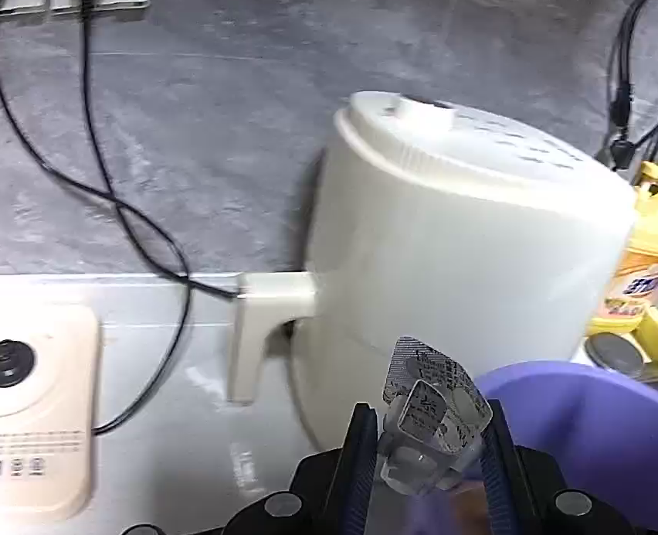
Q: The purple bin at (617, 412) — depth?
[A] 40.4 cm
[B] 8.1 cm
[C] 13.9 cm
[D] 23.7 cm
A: [D]
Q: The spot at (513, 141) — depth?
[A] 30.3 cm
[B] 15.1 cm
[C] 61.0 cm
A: [A]
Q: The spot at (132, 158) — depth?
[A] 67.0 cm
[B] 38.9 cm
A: [B]
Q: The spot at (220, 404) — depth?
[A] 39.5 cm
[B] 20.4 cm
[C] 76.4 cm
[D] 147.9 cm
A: [A]
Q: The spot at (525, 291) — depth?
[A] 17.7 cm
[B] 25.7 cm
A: [B]
